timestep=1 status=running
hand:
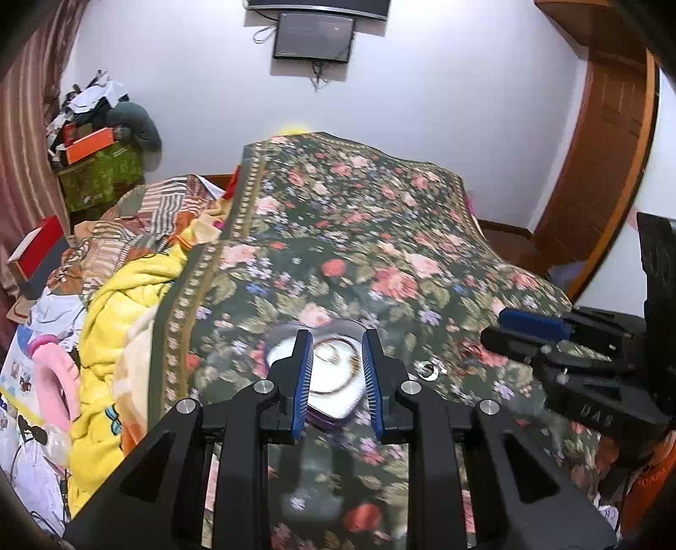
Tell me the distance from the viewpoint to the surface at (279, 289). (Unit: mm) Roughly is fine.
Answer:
About 300 mm from the camera.
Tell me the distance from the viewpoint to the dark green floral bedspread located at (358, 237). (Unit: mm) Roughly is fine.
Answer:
I'd say 398 mm.
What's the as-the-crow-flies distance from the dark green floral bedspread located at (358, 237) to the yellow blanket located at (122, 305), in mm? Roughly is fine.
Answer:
Estimated: 386 mm.
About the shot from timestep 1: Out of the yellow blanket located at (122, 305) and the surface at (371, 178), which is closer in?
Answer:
Closer: the yellow blanket located at (122, 305)
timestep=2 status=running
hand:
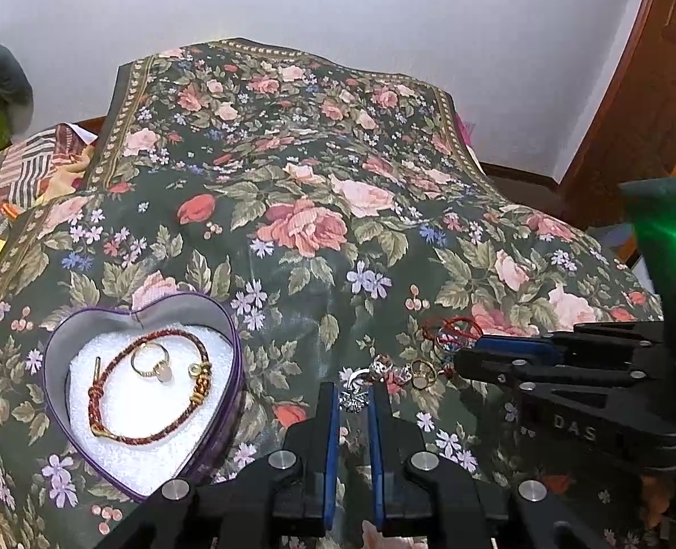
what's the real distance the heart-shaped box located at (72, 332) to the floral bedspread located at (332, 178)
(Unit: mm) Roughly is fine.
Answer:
Looks like 231 mm.
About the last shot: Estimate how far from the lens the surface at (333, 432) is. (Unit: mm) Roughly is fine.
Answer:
That's 89 mm.
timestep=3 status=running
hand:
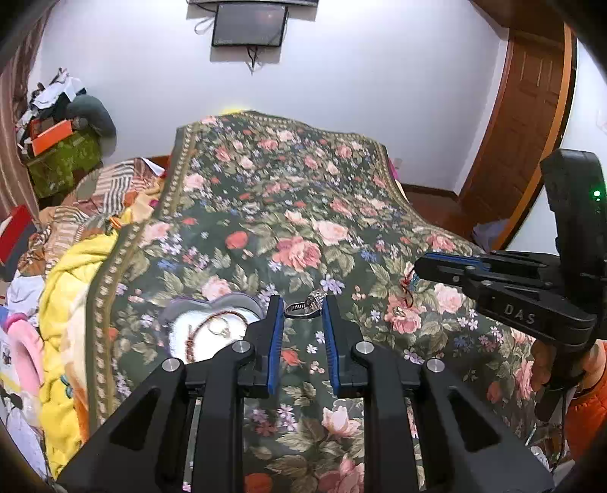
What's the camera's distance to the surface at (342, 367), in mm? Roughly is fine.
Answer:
I'd estimate 72 mm.
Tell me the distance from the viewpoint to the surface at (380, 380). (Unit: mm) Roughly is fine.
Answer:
It's about 61 mm away.
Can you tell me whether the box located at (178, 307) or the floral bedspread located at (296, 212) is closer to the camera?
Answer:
Looks like the box.
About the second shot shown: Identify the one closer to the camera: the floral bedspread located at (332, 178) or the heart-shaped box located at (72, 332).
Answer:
I'd say the heart-shaped box.
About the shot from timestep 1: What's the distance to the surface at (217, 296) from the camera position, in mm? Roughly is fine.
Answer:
Depth: 270 mm.
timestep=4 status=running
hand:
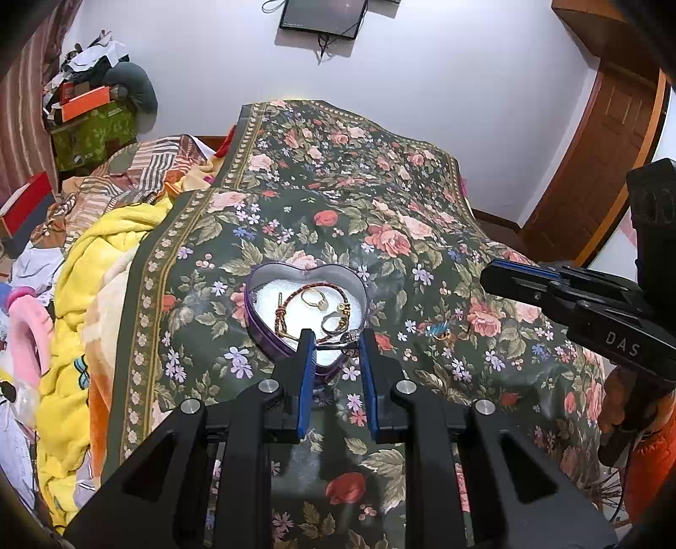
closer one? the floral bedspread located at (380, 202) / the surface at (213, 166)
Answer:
The nearer one is the floral bedspread located at (380, 202).
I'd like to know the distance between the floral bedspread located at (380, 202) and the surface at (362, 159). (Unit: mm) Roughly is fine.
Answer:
Looks like 337 mm.
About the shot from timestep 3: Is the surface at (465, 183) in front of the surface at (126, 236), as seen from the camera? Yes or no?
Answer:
no
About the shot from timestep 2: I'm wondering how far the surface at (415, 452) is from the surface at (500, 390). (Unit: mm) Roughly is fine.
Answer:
The distance is about 154 mm.
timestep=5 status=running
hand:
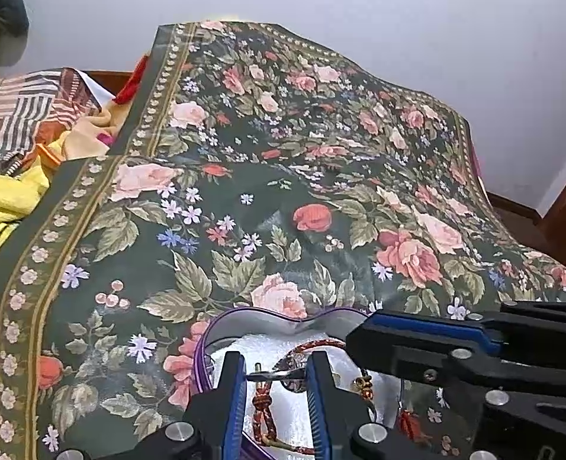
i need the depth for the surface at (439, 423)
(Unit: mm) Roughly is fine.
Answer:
About 187 mm.
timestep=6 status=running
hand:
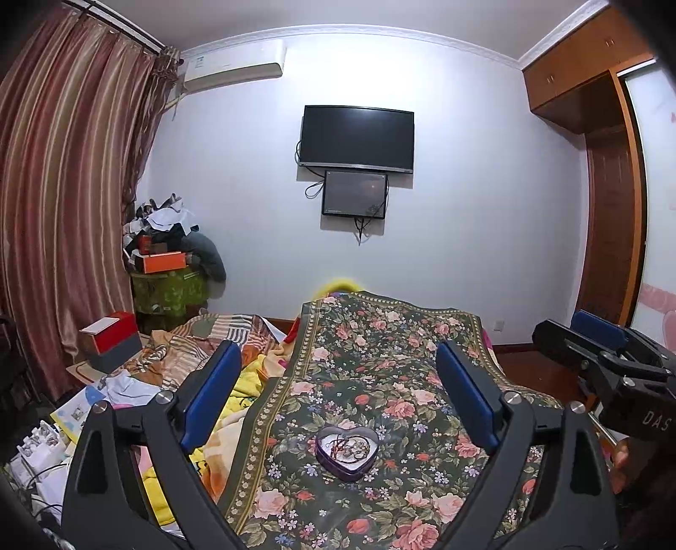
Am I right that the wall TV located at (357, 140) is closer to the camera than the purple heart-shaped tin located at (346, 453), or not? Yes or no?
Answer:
no
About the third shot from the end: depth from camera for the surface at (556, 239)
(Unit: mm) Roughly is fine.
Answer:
That's 1535 mm.
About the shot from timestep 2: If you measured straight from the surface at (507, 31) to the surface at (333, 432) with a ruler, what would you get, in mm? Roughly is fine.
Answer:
Roughly 1885 mm.
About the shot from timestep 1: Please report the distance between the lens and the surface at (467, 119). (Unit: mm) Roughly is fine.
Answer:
I'd estimate 1318 mm.
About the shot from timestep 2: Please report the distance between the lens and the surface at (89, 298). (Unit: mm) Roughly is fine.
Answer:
It's about 181 mm away.
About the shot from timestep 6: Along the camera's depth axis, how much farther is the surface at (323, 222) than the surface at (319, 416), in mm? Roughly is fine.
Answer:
The surface at (323, 222) is 1255 mm farther back.
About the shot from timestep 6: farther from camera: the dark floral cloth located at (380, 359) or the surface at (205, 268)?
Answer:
The surface at (205, 268) is farther.
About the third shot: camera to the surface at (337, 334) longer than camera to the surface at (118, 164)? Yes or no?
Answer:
no
